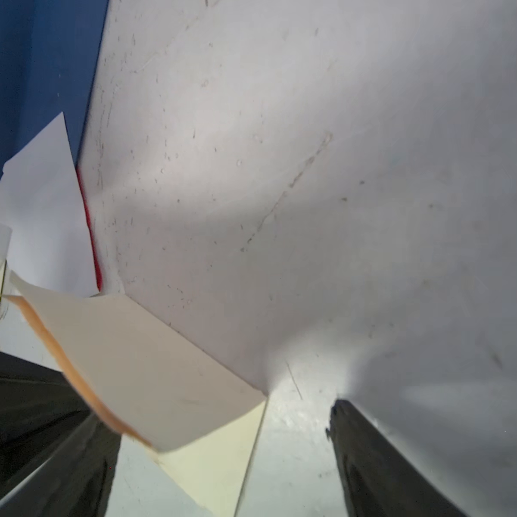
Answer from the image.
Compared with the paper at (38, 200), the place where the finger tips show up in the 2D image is lower.
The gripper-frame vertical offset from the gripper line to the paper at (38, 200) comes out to 13 mm up.
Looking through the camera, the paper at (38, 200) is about 252 mm away.
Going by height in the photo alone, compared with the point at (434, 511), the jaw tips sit higher.
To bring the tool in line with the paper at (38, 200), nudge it left.
